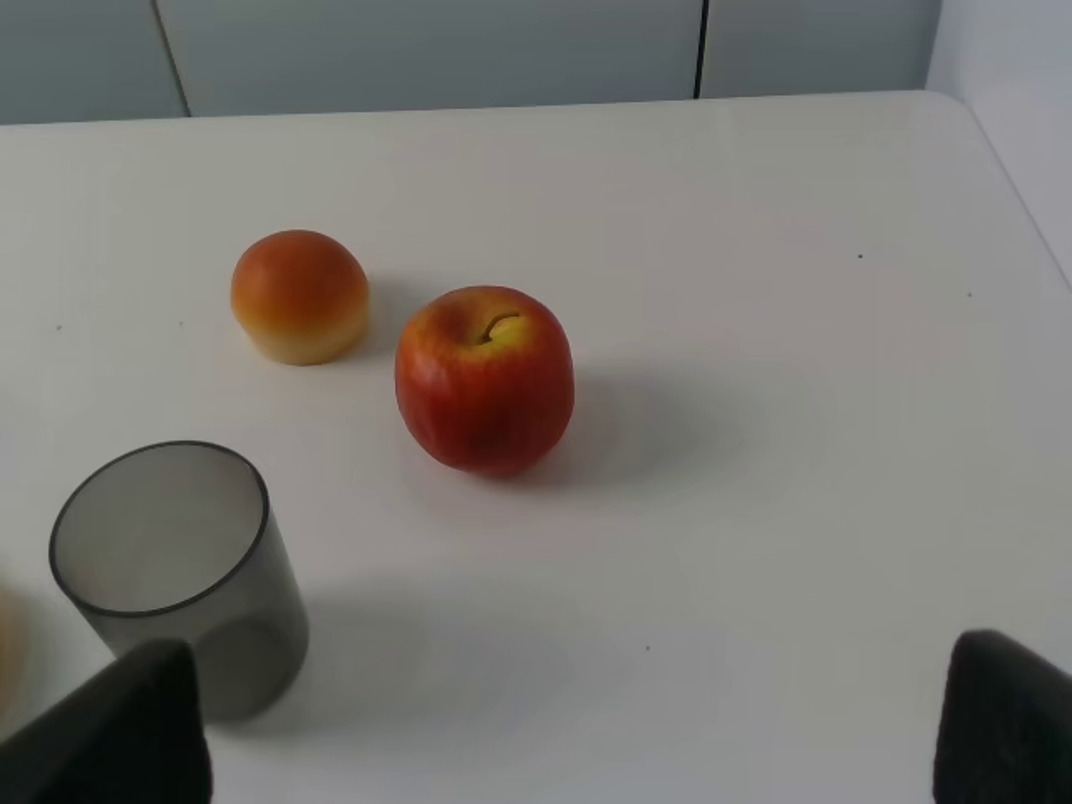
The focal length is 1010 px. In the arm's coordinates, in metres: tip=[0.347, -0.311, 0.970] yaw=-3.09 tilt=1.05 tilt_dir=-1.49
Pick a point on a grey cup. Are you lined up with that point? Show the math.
Grey cup: at (176, 568)
Where the gripper would land, going straight down: below the picture
Error right in the picture ≈ -0.151 m
Error up in the picture ≈ 0.139 m
Picture right, in the arm's axes = (cos(yaw), sin(yaw)) = (cos(-3.09), sin(-3.09)) = (-0.999, -0.052)
Picture up, in the arm's axes = (-sin(yaw), cos(yaw)) = (0.052, -0.999)
Move = error right × picture right + error up × picture up = -0.151 × (-0.999, -0.052) + 0.139 × (0.052, -0.999) = (0.158, -0.131) m
Goal = tip + move = (0.347, -0.311) + (0.158, -0.131) = (0.505, -0.442) m
Distance to move = √(0.158² + (-0.131)²) = 0.205 m
Lined up (within 0.02 m)? 0.205 ≥ 0.02, so no
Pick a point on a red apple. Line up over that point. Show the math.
Red apple: at (486, 382)
Where the gripper would land, going straight down: below the picture
Error right in the picture ≈ -0.033 m
Error up in the picture ≈ 0.210 m
Picture right, in the arm's axes = (cos(yaw), sin(yaw)) = (cos(-3.09), sin(-3.09)) = (-0.999, -0.052)
Picture up, in the arm's axes = (-sin(yaw), cos(yaw)) = (0.052, -0.999)
Move = error right × picture right + error up × picture up = -0.033 × (-0.999, -0.052) + 0.210 × (0.052, -0.999) = (0.044, -0.208) m
Goal = tip + move = (0.347, -0.311) + (0.044, -0.208) = (0.391, -0.519) m
Distance to move = √(0.044² + (-0.208)²) = 0.213 m
Lined up to begin with (within 0.02 m)? 0.213 ≥ 0.02, so no
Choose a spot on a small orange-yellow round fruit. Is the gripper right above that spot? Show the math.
Small orange-yellow round fruit: at (298, 295)
Where the gripper would land, going straight down: below the picture
Error right in the picture ≈ -0.127 m
Error up in the picture ≈ 0.290 m
Picture right, in the arm's axes = (cos(yaw), sin(yaw)) = (cos(-3.09), sin(-3.09)) = (-0.999, -0.052)
Picture up, in the arm's axes = (-sin(yaw), cos(yaw)) = (0.052, -0.999)
Move = error right × picture right + error up × picture up = -0.127 × (-0.999, -0.052) + 0.290 × (0.052, -0.999) = (0.142, -0.283) m
Goal = tip + move = (0.347, -0.311) + (0.142, -0.283) = (0.489, -0.594) m
Distance to move = √(0.142² + (-0.283)²) = 0.317 m
Lined up (within 0.02 m)? 0.317 ≥ 0.02, so no
